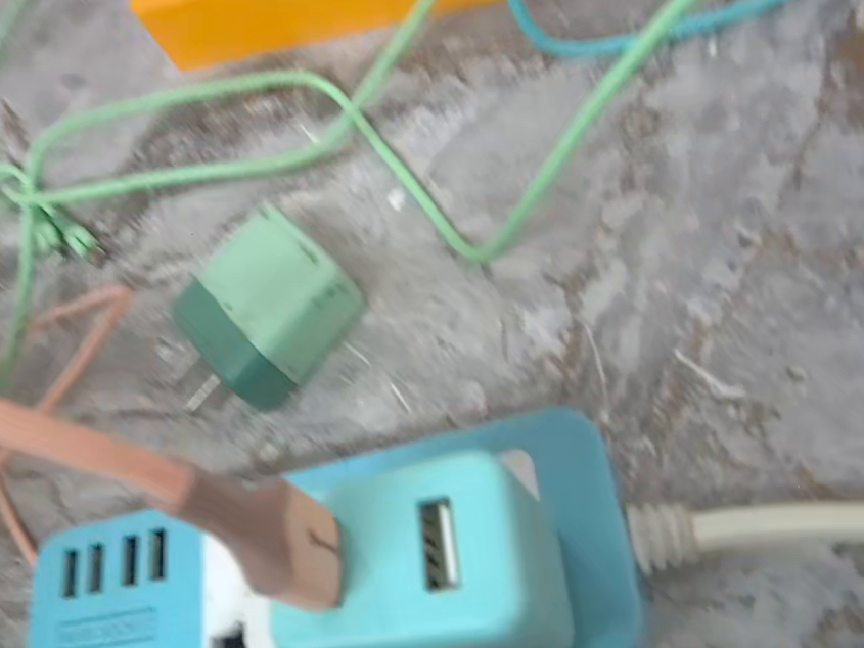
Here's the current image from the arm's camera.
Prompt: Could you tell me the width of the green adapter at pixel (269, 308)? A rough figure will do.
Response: 4 centimeters

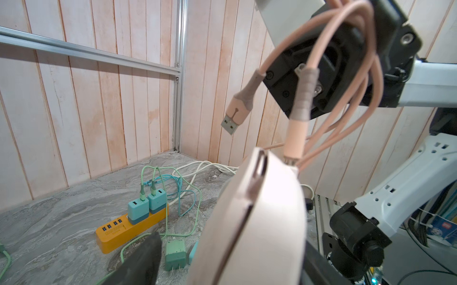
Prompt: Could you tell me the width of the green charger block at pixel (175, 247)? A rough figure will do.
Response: 4 centimeters

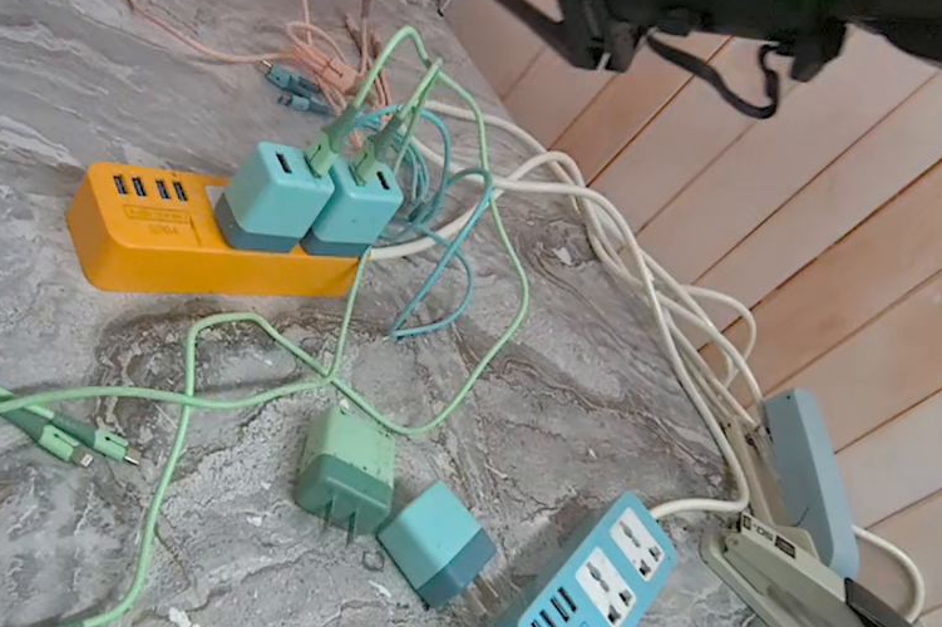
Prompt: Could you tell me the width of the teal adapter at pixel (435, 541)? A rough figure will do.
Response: 4 centimeters

